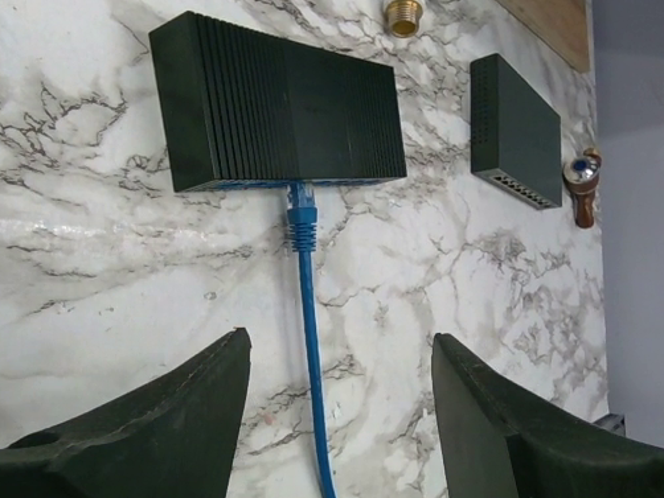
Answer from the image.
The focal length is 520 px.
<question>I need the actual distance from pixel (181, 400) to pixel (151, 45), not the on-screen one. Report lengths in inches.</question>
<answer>6.9 inches</answer>
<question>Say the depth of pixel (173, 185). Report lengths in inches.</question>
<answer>8.8 inches</answer>
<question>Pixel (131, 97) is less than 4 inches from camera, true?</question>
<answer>no</answer>
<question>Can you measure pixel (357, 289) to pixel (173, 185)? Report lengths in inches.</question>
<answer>5.1 inches</answer>
